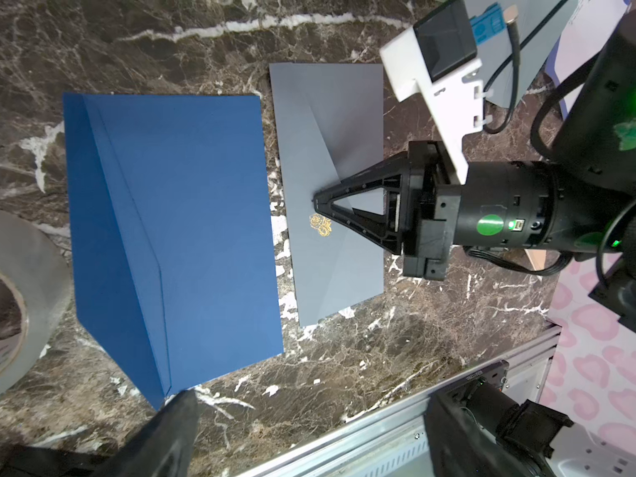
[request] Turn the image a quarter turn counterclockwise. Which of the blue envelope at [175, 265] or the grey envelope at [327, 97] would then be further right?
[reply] the blue envelope
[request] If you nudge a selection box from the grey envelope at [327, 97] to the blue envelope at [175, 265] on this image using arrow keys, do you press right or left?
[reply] left
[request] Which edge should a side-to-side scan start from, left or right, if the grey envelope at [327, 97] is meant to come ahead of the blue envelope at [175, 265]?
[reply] right
